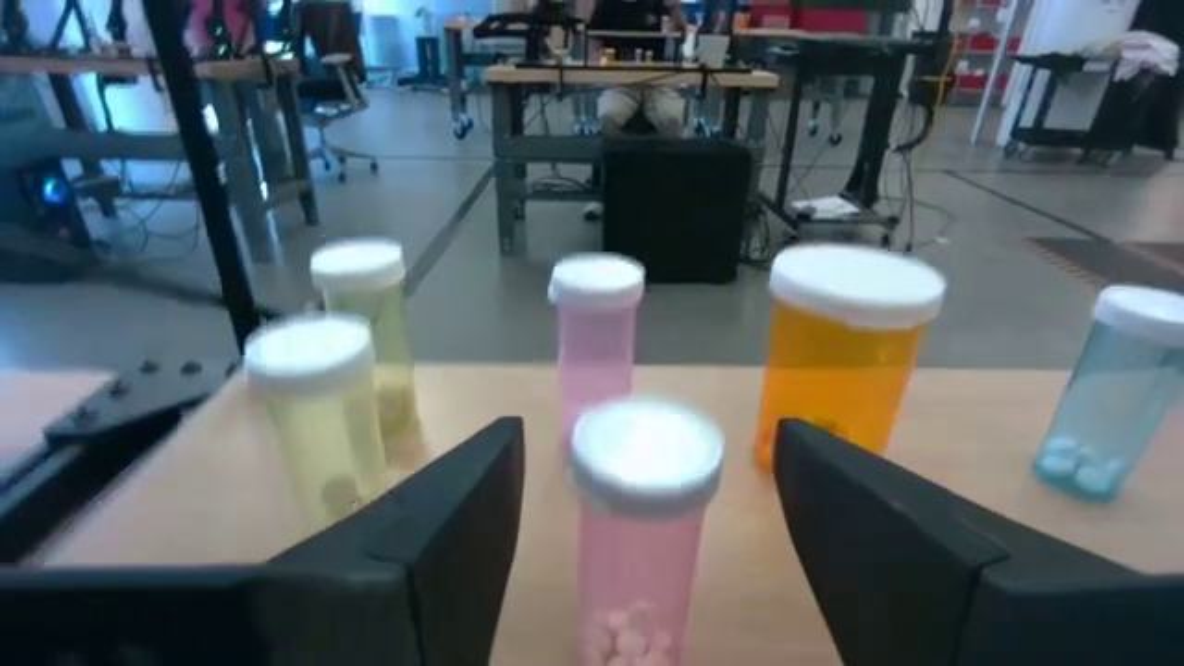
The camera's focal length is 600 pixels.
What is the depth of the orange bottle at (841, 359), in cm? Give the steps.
Physical size ≈ 4.0 cm
Edges: (768, 353), (915, 365)
Apparent size = √((915 − 768)² + (365 − 353)²) = 147 px
Depth = focal length × physical size / apparent size = 600 × 4.0 / 147 = 16.3 cm
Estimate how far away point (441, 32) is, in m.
4.826
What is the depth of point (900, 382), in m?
0.169
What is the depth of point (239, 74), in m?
2.512
